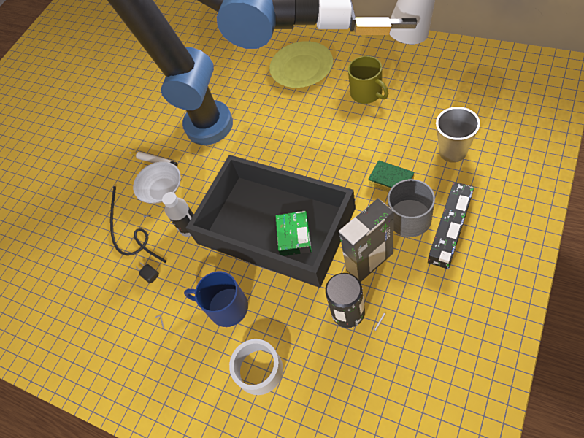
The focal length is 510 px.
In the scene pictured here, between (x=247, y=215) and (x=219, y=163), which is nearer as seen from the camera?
(x=247, y=215)

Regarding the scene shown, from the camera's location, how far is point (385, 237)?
3.175ft

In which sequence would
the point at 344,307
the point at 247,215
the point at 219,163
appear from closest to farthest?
the point at 344,307 < the point at 247,215 < the point at 219,163

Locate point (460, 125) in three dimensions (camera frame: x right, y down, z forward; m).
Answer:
(0.370, -0.205, 1.124)

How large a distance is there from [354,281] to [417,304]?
6.57 inches

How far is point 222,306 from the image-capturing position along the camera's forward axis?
1057mm

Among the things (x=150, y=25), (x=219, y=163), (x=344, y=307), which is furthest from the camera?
(x=219, y=163)

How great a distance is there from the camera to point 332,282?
3.005 feet

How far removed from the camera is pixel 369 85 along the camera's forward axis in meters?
1.213

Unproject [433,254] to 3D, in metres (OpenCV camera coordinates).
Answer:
(0.277, 0.069, 1.001)

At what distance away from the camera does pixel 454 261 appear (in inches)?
40.43

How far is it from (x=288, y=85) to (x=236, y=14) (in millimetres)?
498

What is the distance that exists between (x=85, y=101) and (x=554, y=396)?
169.5 centimetres

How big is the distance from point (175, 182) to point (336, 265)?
447mm

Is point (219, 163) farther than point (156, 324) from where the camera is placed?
Yes

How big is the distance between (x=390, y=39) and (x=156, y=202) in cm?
74.4

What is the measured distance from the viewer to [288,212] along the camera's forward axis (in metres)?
1.145

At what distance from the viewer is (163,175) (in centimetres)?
125.0

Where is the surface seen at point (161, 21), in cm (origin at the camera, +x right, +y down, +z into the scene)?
(-26.1, -39.6, 103.1)

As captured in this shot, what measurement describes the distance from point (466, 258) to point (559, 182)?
0.266m

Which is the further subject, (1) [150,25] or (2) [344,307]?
(1) [150,25]

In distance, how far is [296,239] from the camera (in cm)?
107.5

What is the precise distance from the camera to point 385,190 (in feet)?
3.697
